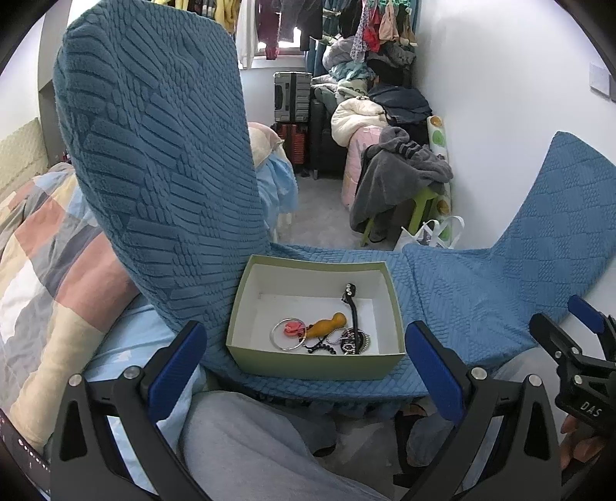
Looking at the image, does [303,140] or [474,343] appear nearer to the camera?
[474,343]

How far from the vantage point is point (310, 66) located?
1552mm

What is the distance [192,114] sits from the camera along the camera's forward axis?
217 millimetres

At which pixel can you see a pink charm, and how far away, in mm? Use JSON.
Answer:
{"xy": [290, 332], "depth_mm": 406}

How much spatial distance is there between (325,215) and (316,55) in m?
1.409

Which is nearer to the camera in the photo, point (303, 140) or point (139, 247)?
point (139, 247)

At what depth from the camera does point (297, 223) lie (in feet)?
4.519

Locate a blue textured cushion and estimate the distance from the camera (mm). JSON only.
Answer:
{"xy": [462, 285], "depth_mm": 513}

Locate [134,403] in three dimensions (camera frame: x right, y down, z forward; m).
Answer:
(-0.053, 0.046, 0.048)

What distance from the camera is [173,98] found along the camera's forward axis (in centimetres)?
17.5

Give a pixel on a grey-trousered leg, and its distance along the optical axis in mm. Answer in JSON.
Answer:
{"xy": [250, 443], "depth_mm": 185}

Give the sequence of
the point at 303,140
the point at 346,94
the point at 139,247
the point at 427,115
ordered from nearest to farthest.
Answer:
1. the point at 139,247
2. the point at 427,115
3. the point at 346,94
4. the point at 303,140

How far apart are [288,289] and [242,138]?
29.9cm

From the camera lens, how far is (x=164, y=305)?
0.637 ft

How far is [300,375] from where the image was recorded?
333mm

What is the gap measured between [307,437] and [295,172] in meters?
1.807

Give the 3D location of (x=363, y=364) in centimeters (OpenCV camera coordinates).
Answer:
(8.0, 15.3, 29.7)

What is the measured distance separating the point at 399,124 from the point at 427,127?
0.174 meters

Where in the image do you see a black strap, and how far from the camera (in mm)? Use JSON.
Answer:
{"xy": [352, 308], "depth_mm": 410}

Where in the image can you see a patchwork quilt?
[35, 239]

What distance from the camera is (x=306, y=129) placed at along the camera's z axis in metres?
1.586

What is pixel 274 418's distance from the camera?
255 mm

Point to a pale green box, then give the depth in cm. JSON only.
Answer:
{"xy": [316, 366], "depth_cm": 30.3}
